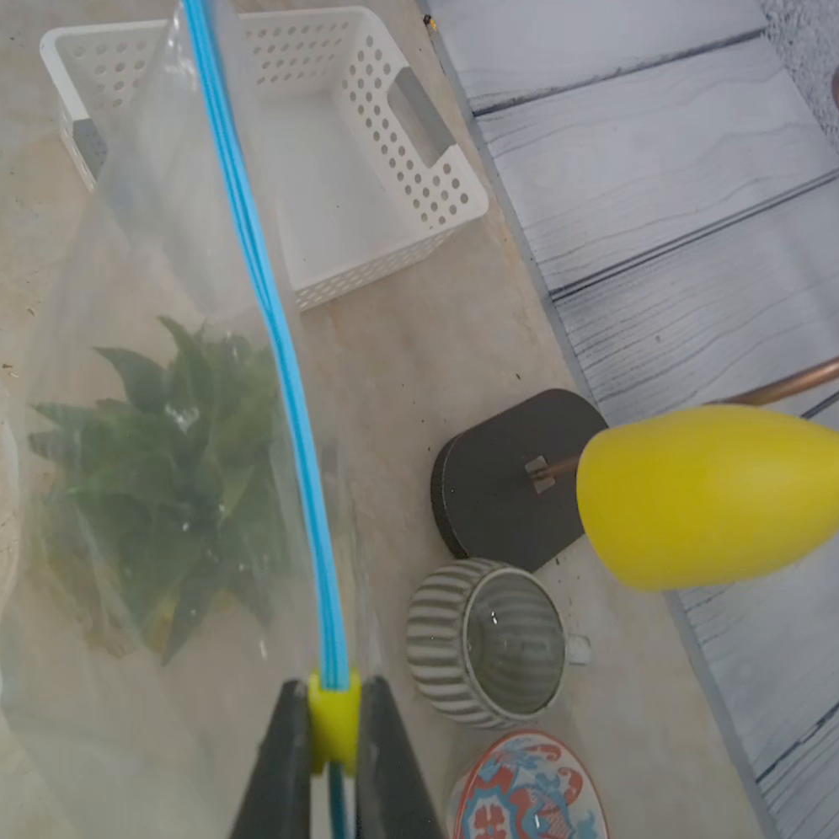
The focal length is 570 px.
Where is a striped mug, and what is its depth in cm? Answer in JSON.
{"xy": [492, 647], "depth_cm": 35.1}
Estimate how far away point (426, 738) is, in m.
0.379
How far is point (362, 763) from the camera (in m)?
0.074
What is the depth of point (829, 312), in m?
0.440
